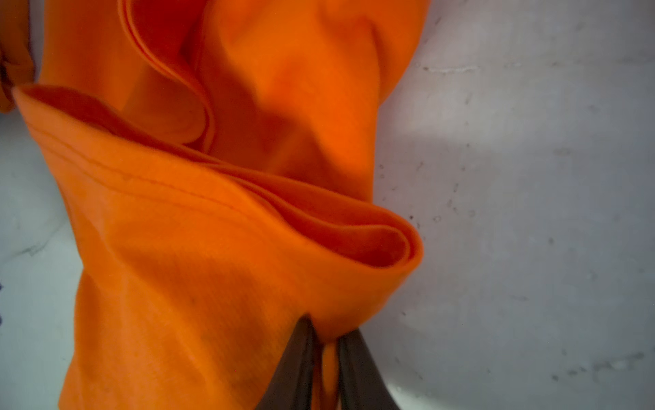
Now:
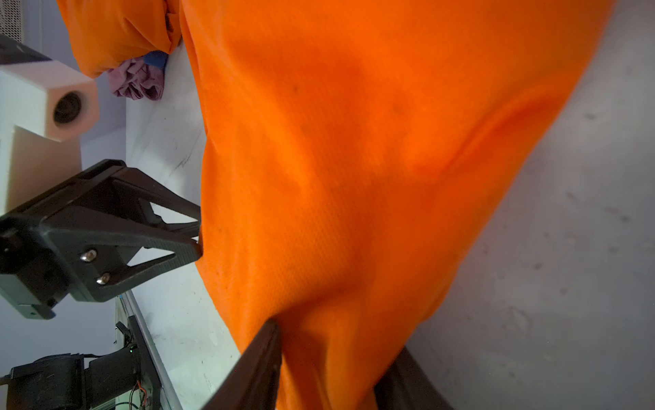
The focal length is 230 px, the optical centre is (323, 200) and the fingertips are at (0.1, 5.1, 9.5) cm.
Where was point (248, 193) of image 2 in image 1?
[147, 366]
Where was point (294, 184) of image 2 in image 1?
[198, 374]
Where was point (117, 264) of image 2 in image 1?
out of view
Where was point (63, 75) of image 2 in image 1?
out of view
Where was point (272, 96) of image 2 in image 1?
[170, 303]
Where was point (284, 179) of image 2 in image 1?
[188, 365]
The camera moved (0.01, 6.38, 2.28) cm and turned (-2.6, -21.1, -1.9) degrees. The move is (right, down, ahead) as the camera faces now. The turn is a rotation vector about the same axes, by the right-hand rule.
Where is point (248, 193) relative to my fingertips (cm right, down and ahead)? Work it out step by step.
Same point in image 1: (147, 366)
Lens distortion: small, but non-square pixels can throw off triangulation
Depth ≈ 9.6 cm
Right of the camera = (x - centre x) * depth / focal length = (248 - 323) * 9.6 / 230 = -3.1 cm
Down from the camera = (y - centre y) * depth / focal length = (193 - 200) * 9.6 / 230 = -0.3 cm
From the fingertips = (right, down, depth) - fingertips = (-3.1, -0.3, 9.6) - (0.1, 5.1, 9.5) = (-3.2, -5.4, 0.1) cm
Between the fingers? no
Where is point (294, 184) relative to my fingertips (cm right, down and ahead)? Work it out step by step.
Same point in image 1: (198, 374)
Lens distortion: small, but non-square pixels can throw off triangulation
Depth ≈ 7.9 cm
Right of the camera = (x - centre x) * depth / focal length = (294 - 323) * 7.9 / 230 = -1.0 cm
Down from the camera = (y - centre y) * depth / focal length = (184 - 200) * 7.9 / 230 = -0.5 cm
From the fingertips = (right, down, depth) - fingertips = (-1.0, -0.5, 7.9) - (0.1, 5.1, 9.5) = (-1.1, -5.6, -1.6) cm
Between the fingers? no
